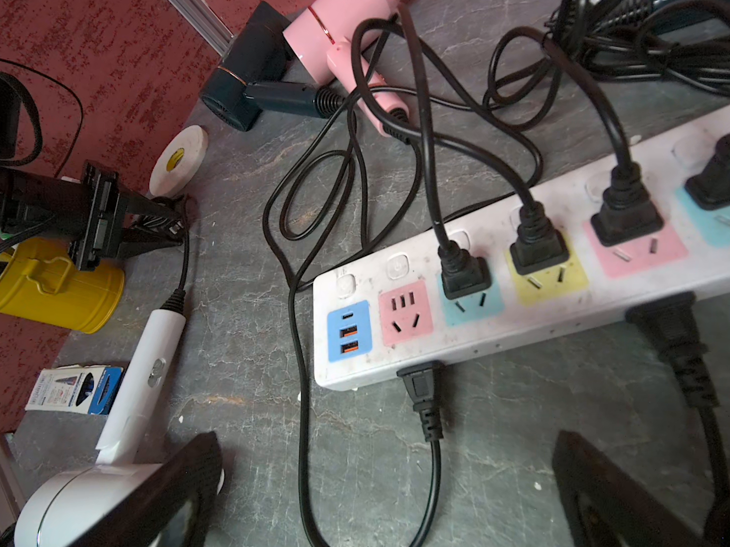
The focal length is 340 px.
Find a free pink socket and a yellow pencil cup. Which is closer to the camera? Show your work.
Free pink socket: pixel (404, 304), depth ≈ 21.4 cm
Yellow pencil cup: pixel (41, 290), depth ≈ 39.1 cm
Compare the depths: 21.4 < 39.1
Closer to the camera: free pink socket
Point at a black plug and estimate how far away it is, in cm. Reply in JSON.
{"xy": [540, 250], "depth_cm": 16.9}
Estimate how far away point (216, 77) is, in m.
0.422
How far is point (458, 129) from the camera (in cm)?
28.6
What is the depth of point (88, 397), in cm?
37.4
